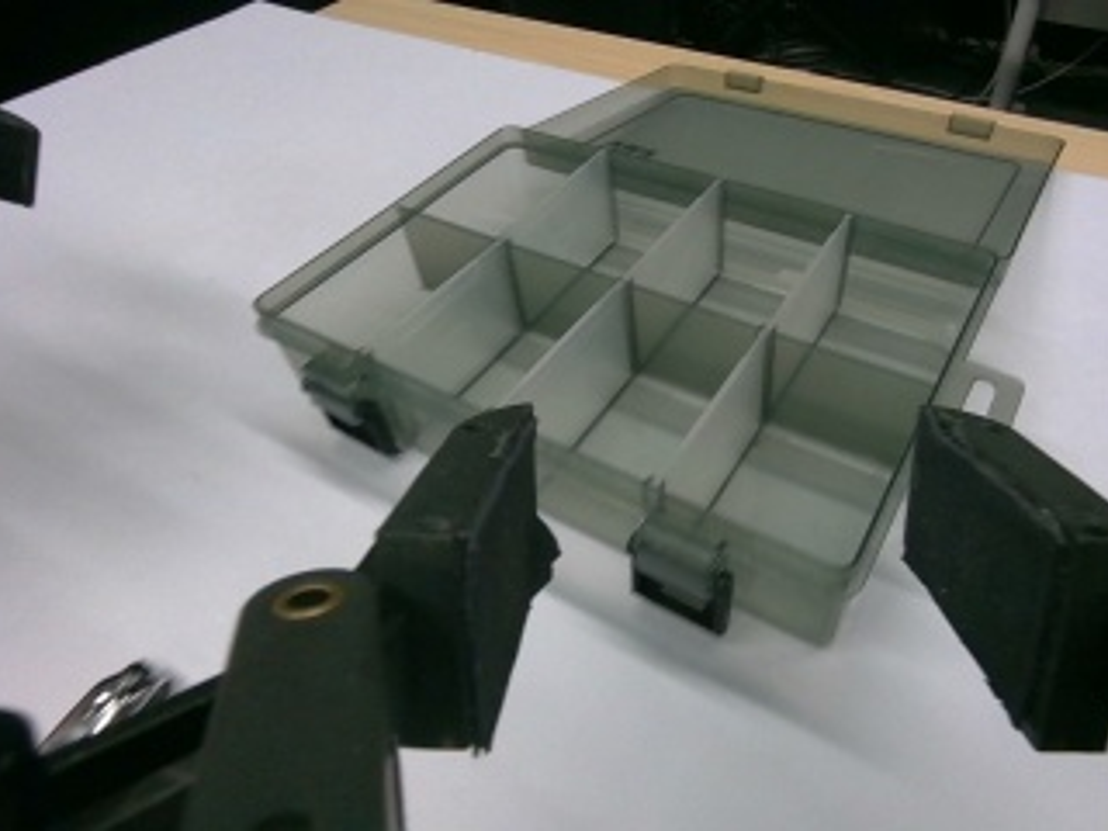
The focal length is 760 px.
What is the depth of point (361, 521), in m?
0.225
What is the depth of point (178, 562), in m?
0.218
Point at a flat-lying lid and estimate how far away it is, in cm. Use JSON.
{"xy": [943, 174], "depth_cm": 33.1}
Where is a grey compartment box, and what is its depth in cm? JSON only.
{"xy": [694, 268], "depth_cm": 27.2}
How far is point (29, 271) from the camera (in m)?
0.319
